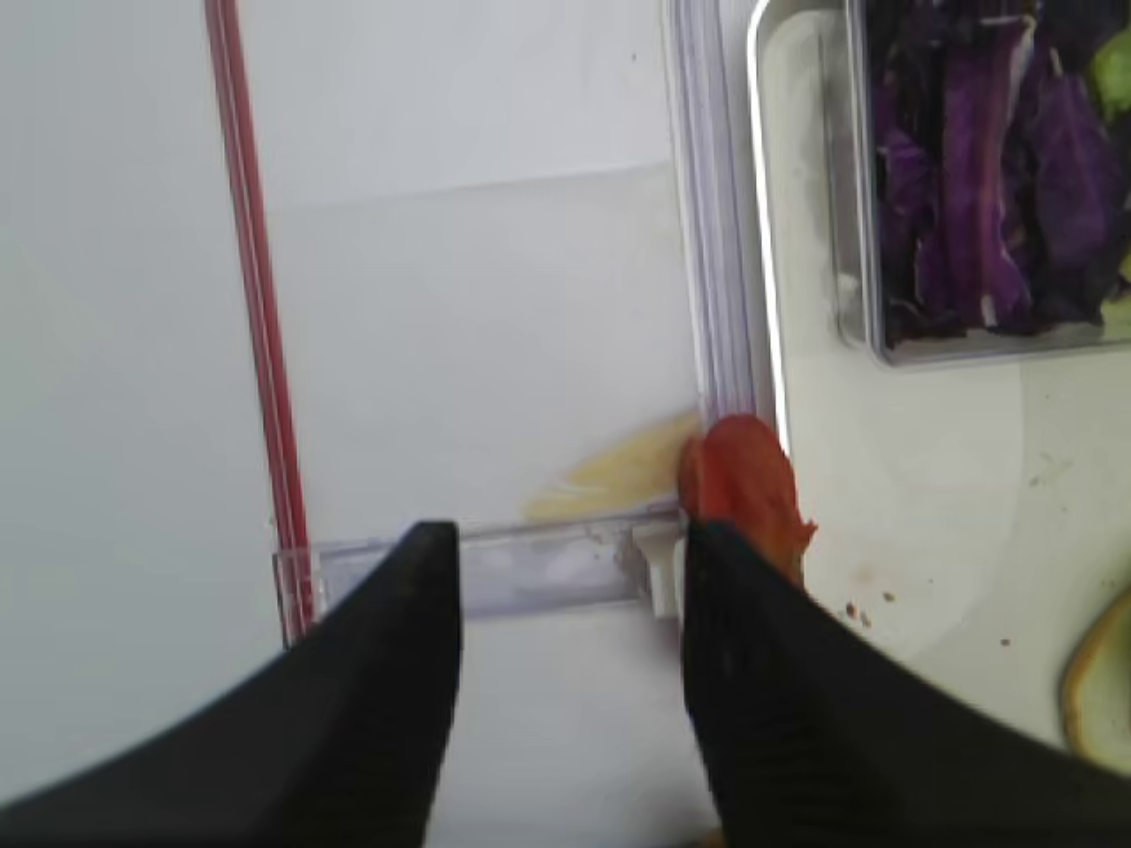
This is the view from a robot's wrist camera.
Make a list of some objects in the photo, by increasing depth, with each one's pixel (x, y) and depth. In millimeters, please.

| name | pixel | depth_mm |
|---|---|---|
| purple cabbage | [983, 78] | 284 |
| clear plastic container | [863, 313] | 289 |
| red vegetable piece | [739, 472] | 291 |
| purple cabbage | [1082, 188] | 293 |
| purple cabbage | [910, 189] | 298 |

